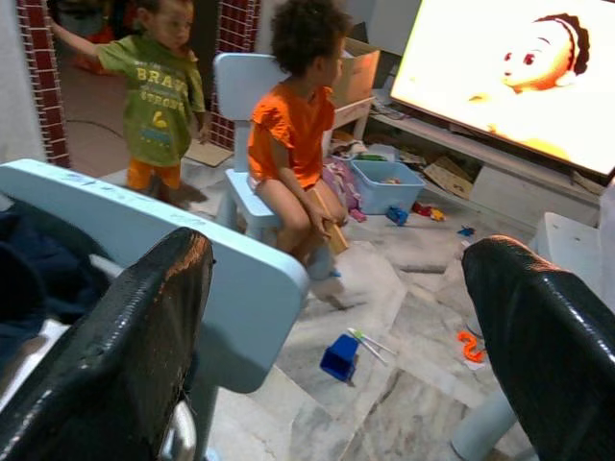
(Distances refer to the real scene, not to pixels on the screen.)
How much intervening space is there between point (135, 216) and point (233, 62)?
0.866 meters

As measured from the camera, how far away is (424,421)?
3.327 feet

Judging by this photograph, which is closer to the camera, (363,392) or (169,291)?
(169,291)

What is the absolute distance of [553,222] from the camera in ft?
3.462

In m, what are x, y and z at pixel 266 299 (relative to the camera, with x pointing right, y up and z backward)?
(-0.041, -0.070, -0.376)

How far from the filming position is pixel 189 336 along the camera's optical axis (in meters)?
0.088

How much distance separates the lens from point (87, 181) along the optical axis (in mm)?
403

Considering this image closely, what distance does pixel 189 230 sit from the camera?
96 millimetres

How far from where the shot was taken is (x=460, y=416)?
3.449 ft

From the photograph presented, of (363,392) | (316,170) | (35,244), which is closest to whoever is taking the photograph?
(35,244)

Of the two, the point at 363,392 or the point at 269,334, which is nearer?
the point at 269,334

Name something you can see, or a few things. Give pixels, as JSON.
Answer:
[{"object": "television", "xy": [509, 67]}]

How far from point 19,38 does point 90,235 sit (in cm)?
90.6

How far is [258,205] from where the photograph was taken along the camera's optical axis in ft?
3.766

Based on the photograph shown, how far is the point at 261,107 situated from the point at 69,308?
2.802ft

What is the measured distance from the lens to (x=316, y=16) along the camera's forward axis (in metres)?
0.945

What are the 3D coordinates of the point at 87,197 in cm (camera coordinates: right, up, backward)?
(-22.5, 3.1, -39.1)

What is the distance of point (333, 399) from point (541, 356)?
3.385 feet
